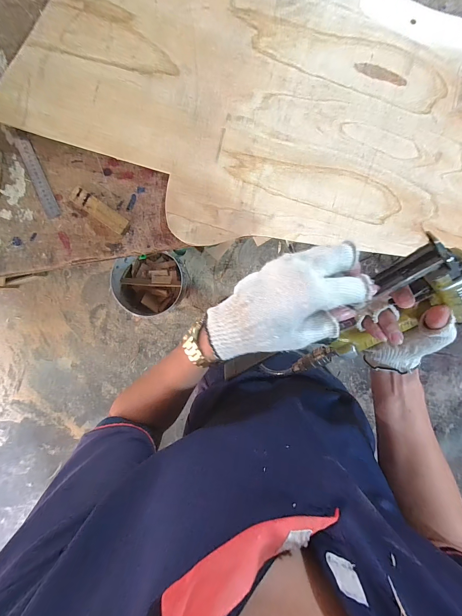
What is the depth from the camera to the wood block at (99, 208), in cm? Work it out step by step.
Edges: (71, 192), (127, 230)
Actual size across the line of sight ≈ 14.9 cm
Size in the image = √((127 - 71)² + (230 - 192)²) = 68 px
Focal length ≈ 260 px
Distance from the camera = focal length · actual size / size in the image = 260 · 14.9 / 68 = 57.0 cm
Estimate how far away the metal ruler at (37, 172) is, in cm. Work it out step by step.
Edges: (19, 136), (55, 218)
Actual size across the line of sight ≈ 19.6 cm
Size in the image = √((55 - 19)² + (218 - 136)²) = 90 px
Distance from the camera = focal length · actual size / size in the image = 260 · 19.6 / 90 = 56.6 cm
